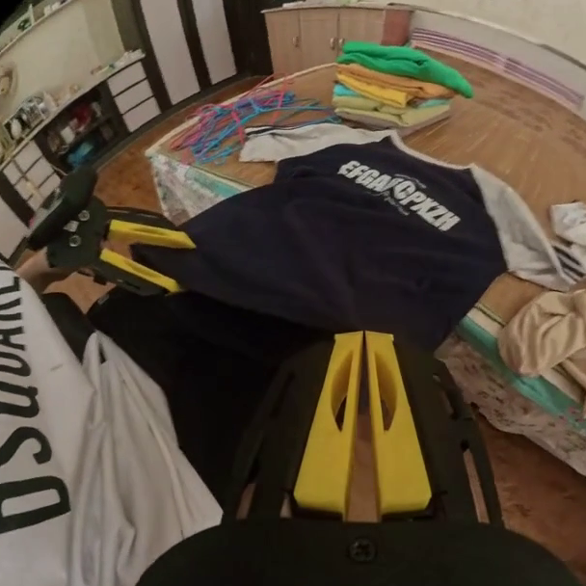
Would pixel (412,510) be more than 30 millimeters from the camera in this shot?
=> yes
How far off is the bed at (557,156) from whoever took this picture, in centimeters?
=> 59.0 centimeters
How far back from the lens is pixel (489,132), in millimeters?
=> 658 millimeters
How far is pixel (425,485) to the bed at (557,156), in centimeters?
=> 116.8 centimeters
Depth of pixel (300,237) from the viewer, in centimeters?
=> 40.5 centimeters
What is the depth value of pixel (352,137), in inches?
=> 24.9 inches
